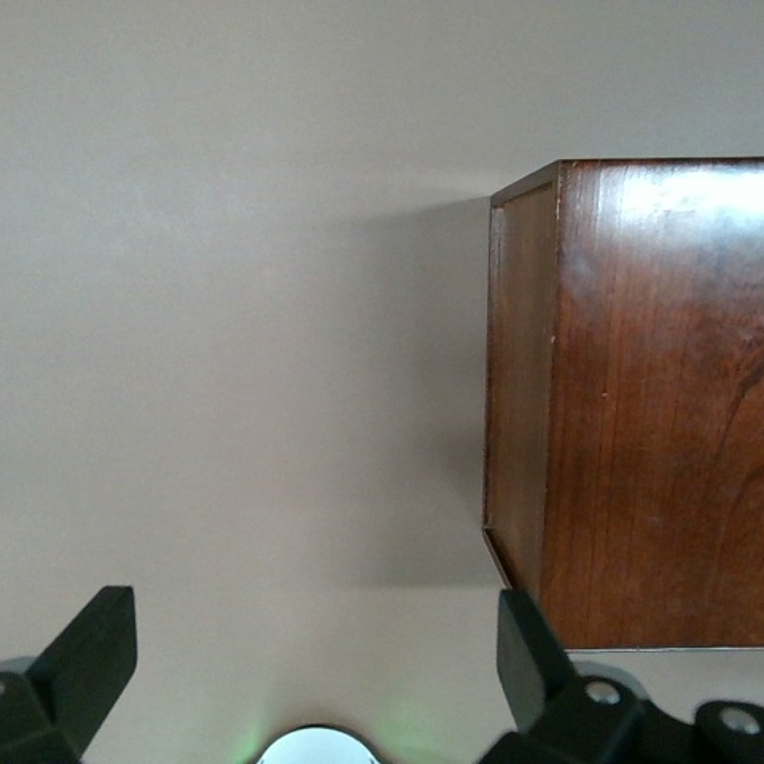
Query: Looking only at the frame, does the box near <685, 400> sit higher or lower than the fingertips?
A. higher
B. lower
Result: A. higher
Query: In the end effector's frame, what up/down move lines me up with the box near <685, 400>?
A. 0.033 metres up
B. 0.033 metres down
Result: A. 0.033 metres up
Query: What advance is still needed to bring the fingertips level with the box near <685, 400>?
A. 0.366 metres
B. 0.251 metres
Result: B. 0.251 metres
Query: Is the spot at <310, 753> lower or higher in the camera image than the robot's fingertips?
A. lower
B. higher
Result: A. lower
